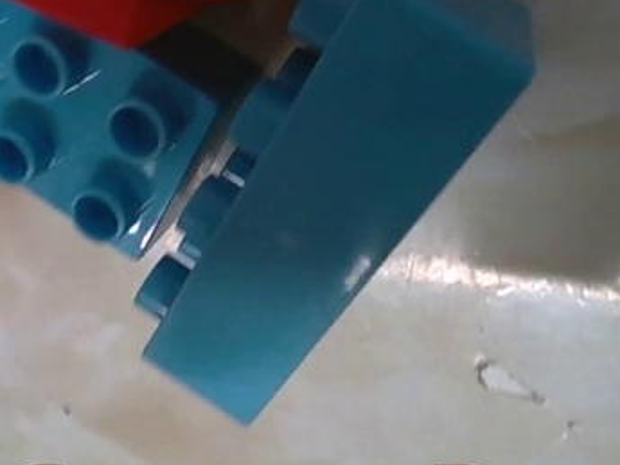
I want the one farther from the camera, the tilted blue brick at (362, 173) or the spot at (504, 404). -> the spot at (504, 404)
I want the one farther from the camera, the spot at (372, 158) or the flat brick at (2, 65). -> the flat brick at (2, 65)
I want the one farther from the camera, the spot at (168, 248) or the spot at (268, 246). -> the spot at (168, 248)
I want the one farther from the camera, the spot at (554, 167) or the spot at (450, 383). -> the spot at (450, 383)
